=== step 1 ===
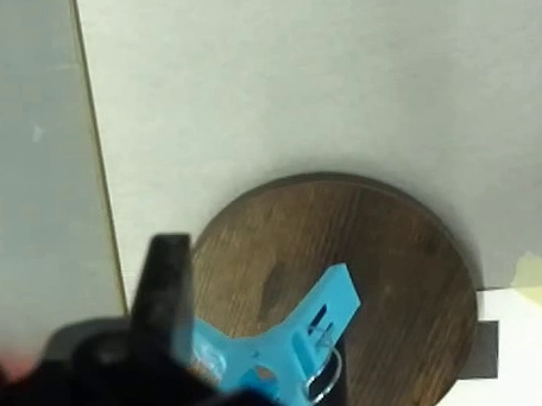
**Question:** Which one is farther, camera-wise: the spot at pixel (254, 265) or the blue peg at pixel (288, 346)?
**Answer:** spot at pixel (254, 265)

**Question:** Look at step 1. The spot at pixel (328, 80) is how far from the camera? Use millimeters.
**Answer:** 450

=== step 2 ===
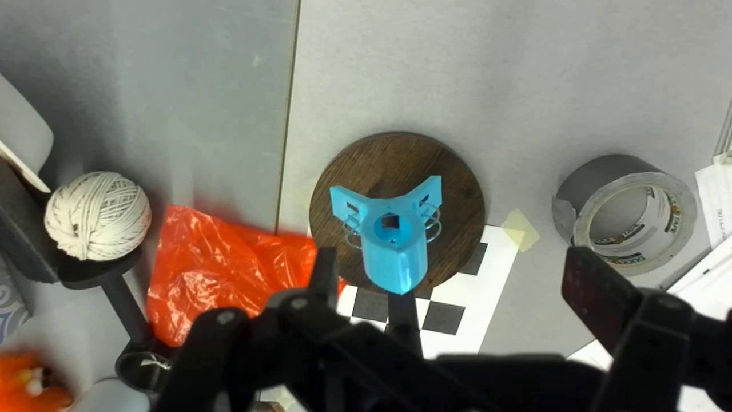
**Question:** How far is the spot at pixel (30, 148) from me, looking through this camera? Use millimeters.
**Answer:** 322

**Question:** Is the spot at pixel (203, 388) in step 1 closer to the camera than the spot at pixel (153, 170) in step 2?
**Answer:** Yep

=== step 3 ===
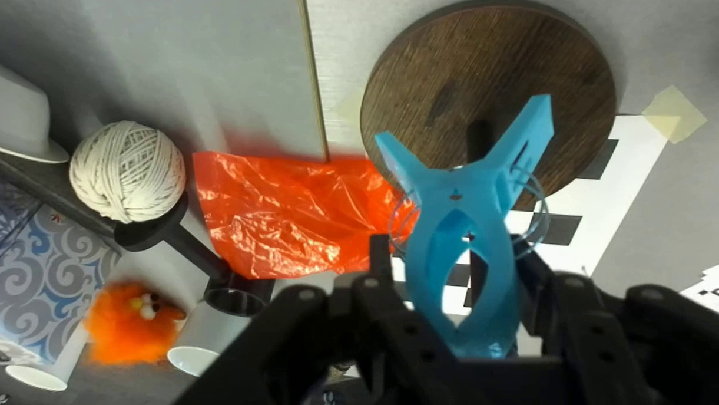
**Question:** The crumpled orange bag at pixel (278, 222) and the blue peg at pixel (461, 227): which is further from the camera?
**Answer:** crumpled orange bag

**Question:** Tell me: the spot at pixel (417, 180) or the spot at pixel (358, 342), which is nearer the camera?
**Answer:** spot at pixel (358, 342)

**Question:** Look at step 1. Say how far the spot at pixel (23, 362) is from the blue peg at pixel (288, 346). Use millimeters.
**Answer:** 245

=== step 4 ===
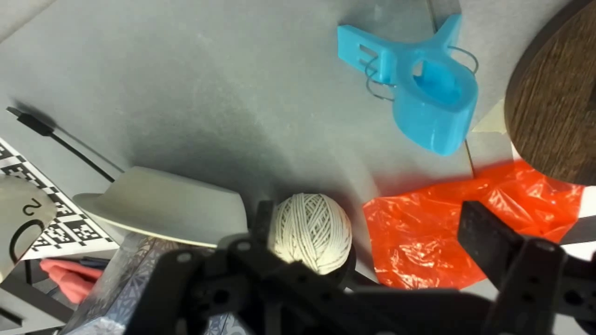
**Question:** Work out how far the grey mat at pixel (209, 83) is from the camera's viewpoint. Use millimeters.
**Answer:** 269

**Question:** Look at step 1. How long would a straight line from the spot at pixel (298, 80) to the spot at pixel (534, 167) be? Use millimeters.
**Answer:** 134

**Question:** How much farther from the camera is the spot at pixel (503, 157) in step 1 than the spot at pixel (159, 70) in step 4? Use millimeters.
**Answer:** 196

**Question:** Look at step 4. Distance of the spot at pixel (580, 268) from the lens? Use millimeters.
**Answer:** 111

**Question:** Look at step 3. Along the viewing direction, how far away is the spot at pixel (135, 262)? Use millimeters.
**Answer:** 511

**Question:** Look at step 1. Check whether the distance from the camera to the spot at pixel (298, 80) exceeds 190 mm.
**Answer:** Yep

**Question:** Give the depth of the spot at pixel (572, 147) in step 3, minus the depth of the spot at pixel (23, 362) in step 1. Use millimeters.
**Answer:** -228

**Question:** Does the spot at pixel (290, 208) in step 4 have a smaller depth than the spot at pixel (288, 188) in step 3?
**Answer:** Yep

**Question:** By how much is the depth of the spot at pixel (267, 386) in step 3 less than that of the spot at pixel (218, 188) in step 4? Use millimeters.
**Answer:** 196

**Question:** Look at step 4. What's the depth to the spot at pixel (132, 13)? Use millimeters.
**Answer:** 240

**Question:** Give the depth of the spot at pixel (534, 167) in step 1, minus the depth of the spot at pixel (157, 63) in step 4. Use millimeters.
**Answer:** 202

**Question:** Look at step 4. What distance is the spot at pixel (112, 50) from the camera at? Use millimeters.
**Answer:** 261

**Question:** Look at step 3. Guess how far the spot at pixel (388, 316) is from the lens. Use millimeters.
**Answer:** 102

